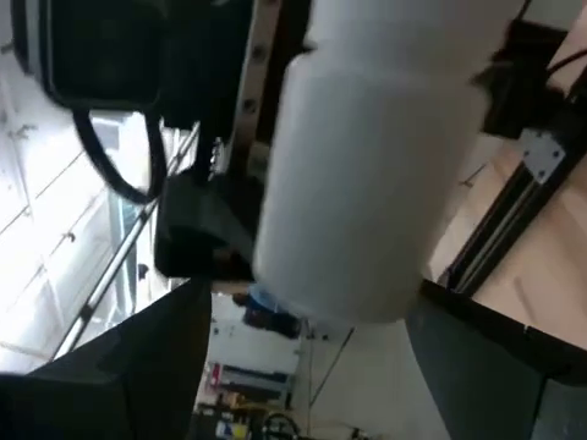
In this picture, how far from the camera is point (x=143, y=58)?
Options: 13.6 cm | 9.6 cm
13.6 cm
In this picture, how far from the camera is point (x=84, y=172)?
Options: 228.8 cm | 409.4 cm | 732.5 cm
409.4 cm
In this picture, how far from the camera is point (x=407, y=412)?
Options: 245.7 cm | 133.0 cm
245.7 cm
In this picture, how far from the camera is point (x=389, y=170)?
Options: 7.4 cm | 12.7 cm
7.4 cm
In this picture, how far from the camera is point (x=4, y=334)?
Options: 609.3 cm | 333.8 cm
333.8 cm
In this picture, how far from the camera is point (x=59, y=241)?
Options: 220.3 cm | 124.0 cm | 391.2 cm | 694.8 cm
391.2 cm
